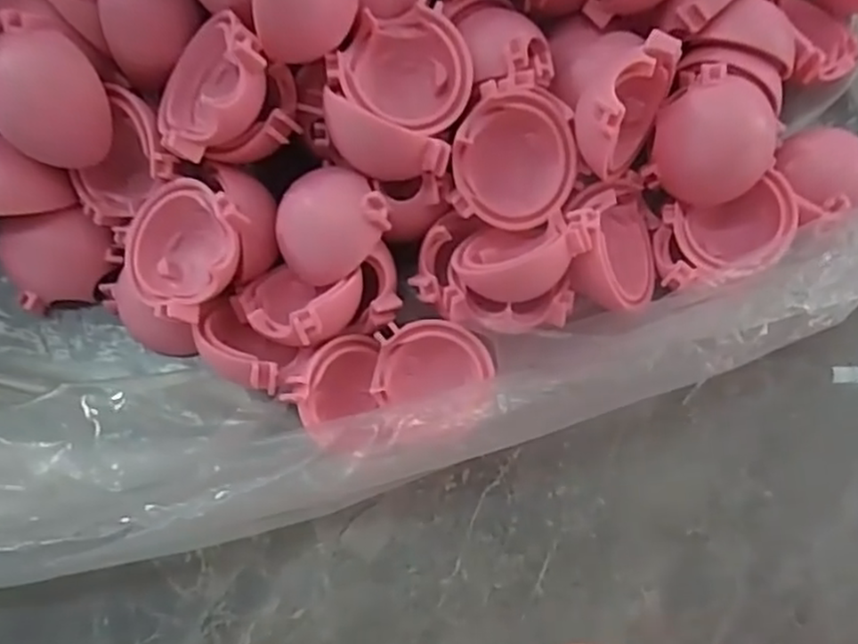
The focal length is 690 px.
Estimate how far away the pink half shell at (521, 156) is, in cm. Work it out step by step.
Edges: (513, 86), (513, 231)
Real span ≈ 3.5 cm
Apparent span = 231 - 86 = 145 px
Distance = focal length * real span / apparent span = 690 * 3.5 / 145 = 16.7 cm
